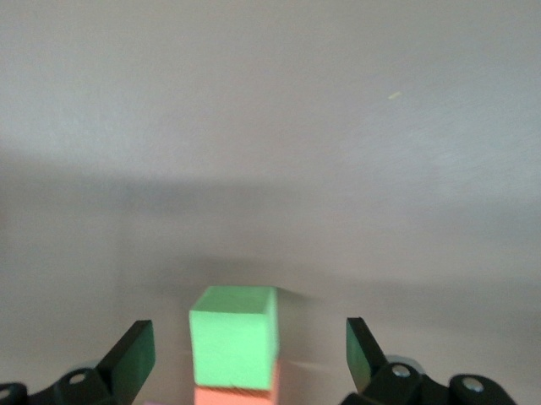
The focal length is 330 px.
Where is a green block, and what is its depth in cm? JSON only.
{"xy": [233, 320], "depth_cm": 24.2}
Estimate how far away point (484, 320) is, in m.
0.276
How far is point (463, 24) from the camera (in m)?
0.254
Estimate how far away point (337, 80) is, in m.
0.269
